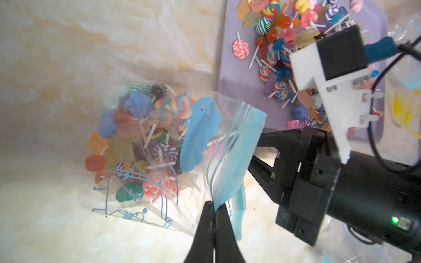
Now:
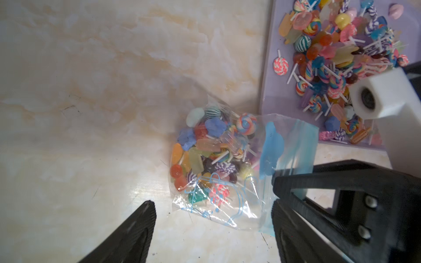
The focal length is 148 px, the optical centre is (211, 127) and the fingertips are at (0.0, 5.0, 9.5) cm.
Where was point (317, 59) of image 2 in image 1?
[277, 41]
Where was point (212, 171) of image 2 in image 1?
[149, 158]
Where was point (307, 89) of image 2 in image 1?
[271, 74]
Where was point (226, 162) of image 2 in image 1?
[163, 144]
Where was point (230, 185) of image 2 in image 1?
[174, 176]
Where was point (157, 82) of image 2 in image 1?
[89, 58]
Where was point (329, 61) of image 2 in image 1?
[291, 44]
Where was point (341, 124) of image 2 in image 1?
[309, 112]
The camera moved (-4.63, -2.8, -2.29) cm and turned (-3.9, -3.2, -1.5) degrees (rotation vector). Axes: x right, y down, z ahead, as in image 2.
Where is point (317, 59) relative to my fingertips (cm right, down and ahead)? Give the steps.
In image 1: (277, 41)
Lens distortion: small
Without the rotation = (277, 41) rotated by (3.9, 3.2, 1.5) degrees = (293, 26)
Parallax in y = 26 - 59 = -33 px
Pixels from centre = 26 - 127 = -101 px
Depth = (focal length × move down - pixels from centre × move ahead) / parallax = (148 × (-2.8) - (-101) × (-2.29)) / (-33) = (-414.4 - 231.29) / (-33) = -645.69 / (-33) = 19.6 cm
Right of the camera ≈ 14.1 cm
Down from the camera ≈ -8.4 cm
Offset = (right, down, depth) - fingertips = (14.1, -8.4, 19.6) - (0.0, 5.0, 9.5) = (14.1, -13.4, 10.1) cm
Between the fingers? no
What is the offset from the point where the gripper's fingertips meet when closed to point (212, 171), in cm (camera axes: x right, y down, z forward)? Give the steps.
In image 1: (149, 158)
Lens distortion: small
Without the rotation = (149, 158) rotated by (3.9, 3.2, 1.5) degrees = (159, 146)
Parallax in x = 159 - 212 = -53 px
Pixels from centre = 159 - 211 = -52 px
Depth = (focal length × move right - pixels from centre × move ahead) / parallax = (148 × (-4.63) - (-52) × (-2.29)) / (-53) = (-685.24 - 119.08) / (-53) = -804.32 / (-53) = 15.2 cm
Right of the camera ≈ 0.1 cm
Down from the camera ≈ 4.3 cm
Offset = (right, down, depth) - fingertips = (0.1, 4.3, 15.2) - (0.0, 5.0, 9.5) = (0.1, -0.7, 5.7) cm
Between the fingers? no
